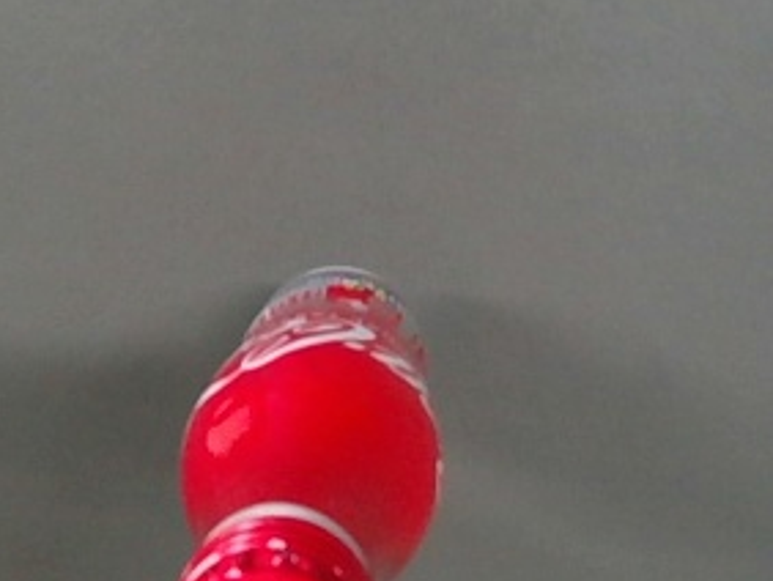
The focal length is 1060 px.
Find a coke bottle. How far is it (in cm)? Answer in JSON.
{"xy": [308, 437], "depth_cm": 19.2}
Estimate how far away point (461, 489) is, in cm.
37.6
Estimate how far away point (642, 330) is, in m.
0.364
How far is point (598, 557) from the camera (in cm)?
37.7
